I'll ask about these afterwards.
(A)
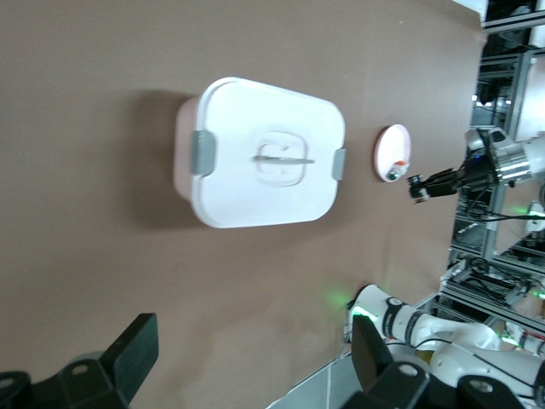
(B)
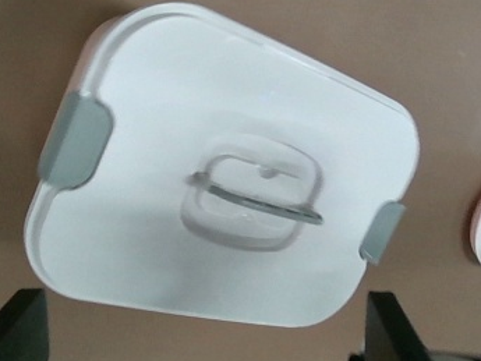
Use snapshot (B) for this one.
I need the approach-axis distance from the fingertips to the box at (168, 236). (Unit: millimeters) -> 254 mm.
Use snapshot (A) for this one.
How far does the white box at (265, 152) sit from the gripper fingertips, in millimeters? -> 430 mm.
